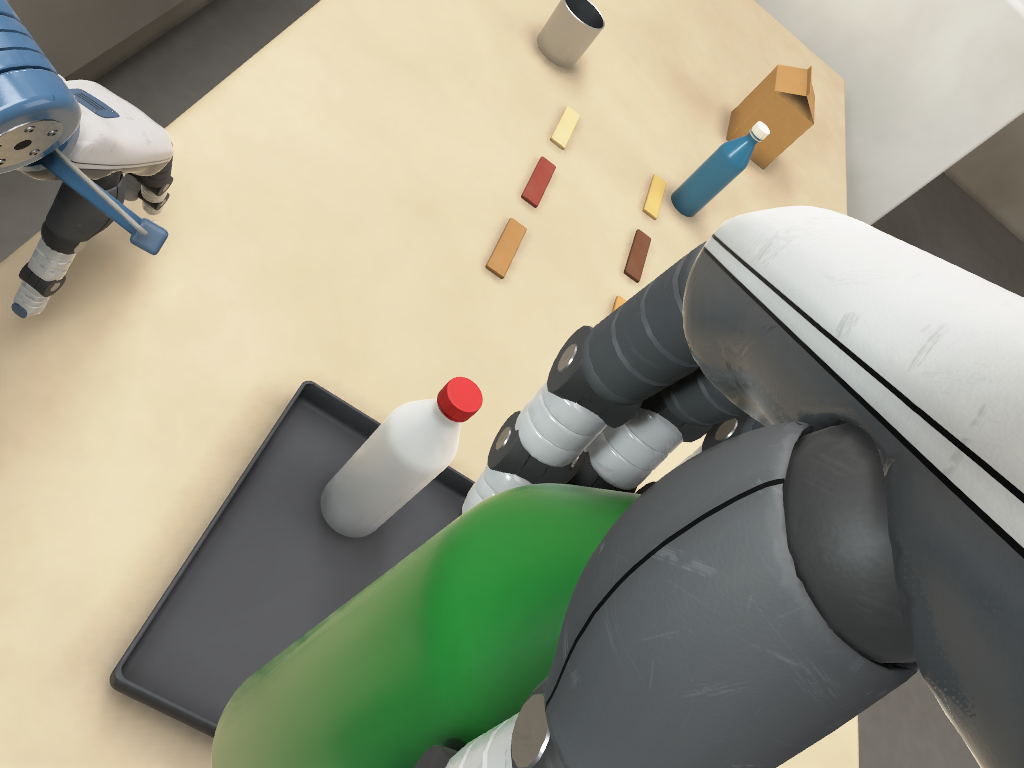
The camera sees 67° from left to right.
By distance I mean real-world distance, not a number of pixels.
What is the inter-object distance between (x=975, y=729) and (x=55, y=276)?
2.290ft

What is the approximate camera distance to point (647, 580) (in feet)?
0.354

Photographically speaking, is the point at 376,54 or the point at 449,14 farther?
the point at 449,14

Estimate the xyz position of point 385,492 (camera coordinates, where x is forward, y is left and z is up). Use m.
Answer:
(0.672, 0.110, -0.094)

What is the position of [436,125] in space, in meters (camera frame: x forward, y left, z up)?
(1.155, 0.112, 0.384)

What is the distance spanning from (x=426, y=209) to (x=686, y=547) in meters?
0.992

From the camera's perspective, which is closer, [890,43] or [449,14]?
[449,14]

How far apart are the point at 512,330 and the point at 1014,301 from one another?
0.929 meters

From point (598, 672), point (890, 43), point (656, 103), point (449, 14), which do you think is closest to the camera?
point (598, 672)

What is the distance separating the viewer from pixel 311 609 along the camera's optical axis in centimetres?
70.3

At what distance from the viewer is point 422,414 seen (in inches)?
24.47

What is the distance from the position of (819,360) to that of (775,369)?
0.46 inches

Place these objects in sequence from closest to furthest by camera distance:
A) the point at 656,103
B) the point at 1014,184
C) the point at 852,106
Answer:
the point at 656,103 → the point at 852,106 → the point at 1014,184

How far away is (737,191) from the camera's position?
1572 millimetres

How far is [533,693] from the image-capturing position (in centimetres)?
14.0

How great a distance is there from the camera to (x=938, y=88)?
7.707 feet

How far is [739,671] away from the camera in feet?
0.331

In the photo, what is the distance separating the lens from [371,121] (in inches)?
42.57

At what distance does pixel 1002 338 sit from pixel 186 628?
673 millimetres

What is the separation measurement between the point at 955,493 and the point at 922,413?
1.2 cm

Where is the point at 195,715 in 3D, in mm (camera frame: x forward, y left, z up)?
(586, 239, -250)

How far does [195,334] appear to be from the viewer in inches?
30.69

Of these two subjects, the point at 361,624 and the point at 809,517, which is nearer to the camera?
the point at 809,517
